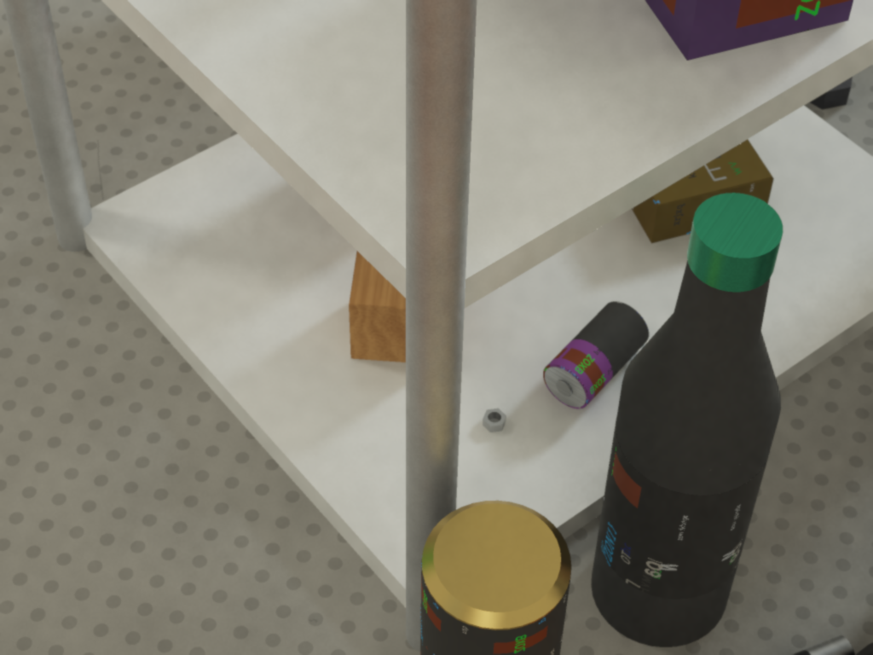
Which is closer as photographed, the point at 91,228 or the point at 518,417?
the point at 518,417

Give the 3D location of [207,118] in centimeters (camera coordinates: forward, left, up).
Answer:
(93.3, 12.6, 11.4)

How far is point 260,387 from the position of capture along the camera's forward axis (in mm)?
795

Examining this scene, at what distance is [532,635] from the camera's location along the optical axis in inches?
23.36

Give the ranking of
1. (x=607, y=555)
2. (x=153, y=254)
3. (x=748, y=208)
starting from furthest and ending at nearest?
(x=153, y=254), (x=607, y=555), (x=748, y=208)

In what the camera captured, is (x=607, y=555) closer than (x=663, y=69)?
No

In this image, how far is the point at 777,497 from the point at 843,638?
0.083 metres

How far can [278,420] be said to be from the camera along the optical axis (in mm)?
783

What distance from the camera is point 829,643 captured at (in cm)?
71.4

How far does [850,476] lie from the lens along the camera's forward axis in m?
0.785

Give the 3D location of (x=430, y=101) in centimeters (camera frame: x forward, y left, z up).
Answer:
(48.2, 0.2, 6.4)

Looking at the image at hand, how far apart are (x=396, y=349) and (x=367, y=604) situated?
0.126 m

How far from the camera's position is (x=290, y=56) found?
636 mm

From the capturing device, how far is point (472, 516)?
23.95 inches

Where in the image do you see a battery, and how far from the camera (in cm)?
(596, 355), 77.8 cm

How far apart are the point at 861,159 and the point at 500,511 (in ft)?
1.262

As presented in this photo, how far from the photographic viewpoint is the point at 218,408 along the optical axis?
2.642 ft

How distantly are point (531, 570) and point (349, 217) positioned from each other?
5.45 inches
